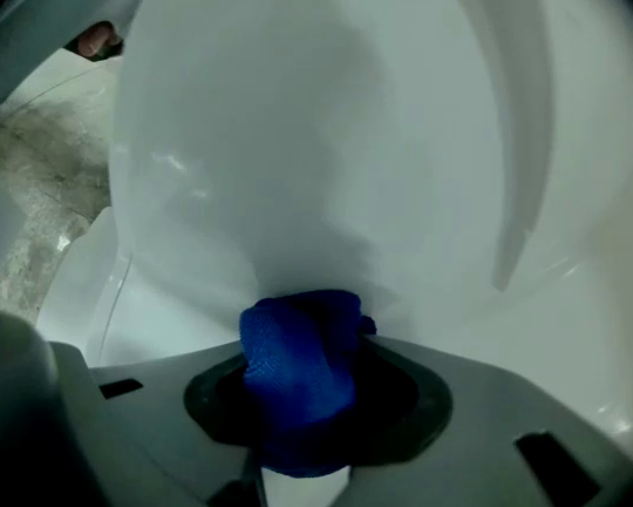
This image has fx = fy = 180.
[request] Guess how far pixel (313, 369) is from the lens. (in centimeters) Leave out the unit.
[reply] 6.3
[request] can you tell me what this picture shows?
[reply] a gripper is holding a bunched blue cloth against a smooth, curved white surface, with a patch of grimy floor visible at the left.
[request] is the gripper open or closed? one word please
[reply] closed
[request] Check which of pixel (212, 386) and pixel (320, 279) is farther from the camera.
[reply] pixel (320, 279)
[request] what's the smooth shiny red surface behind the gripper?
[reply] the smooth shiny surface is white, not red.
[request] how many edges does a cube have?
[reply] a cube has 12 edges.
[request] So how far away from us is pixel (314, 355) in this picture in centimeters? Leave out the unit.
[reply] 6.5
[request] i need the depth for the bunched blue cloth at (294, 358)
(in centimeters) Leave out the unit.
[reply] 6.1
